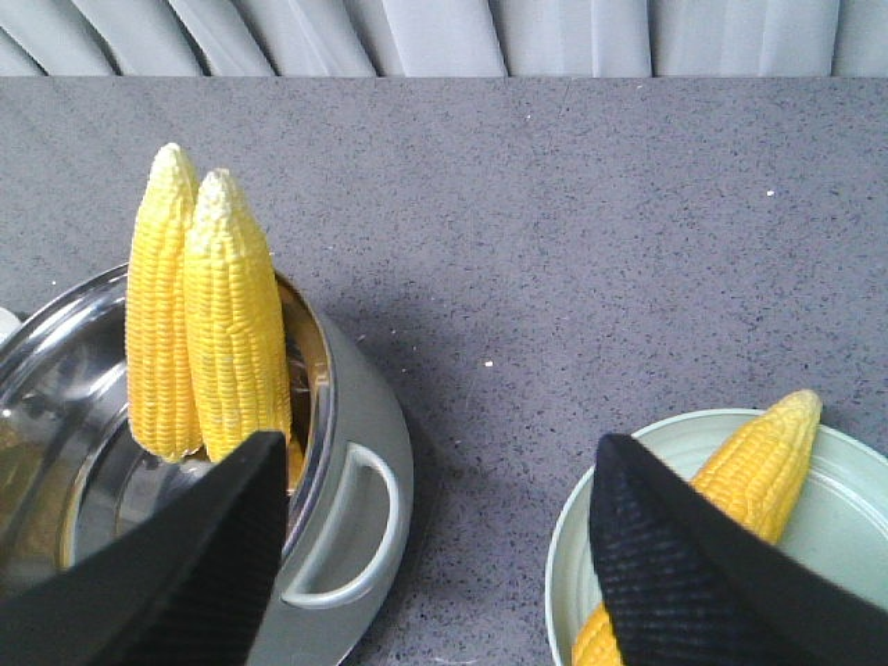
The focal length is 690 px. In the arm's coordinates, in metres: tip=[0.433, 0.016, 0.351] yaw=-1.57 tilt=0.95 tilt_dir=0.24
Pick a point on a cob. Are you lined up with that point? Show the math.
Cob: at (754, 477)
Going straight down, the gripper lands at: (592, 640)
Offset right in the picture ≈ 0.083 m
Offset up in the picture ≈ 0.067 m
Picture right, in the arm's axes = (cos(yaw), sin(yaw)) = (cos(-1.57), sin(-1.57)) = (0.001, -1.000)
Picture up, in the arm's axes = (-sin(yaw), cos(yaw)) = (1.000, 0.001)
Move = offset right * picture right + offset up * picture up = 0.083 * (0.001, -1.000) + 0.067 * (1.000, 0.001) = (0.067, -0.083) m
Target = tip + move = (0.433, 0.016) + (0.067, -0.083) = (0.500, -0.067) m
Distance to move = sqrt(0.067^2 + (-0.083)^2) = 0.107 m
Lined up (within 0.02 m)? 0.107 >= 0.02, so no
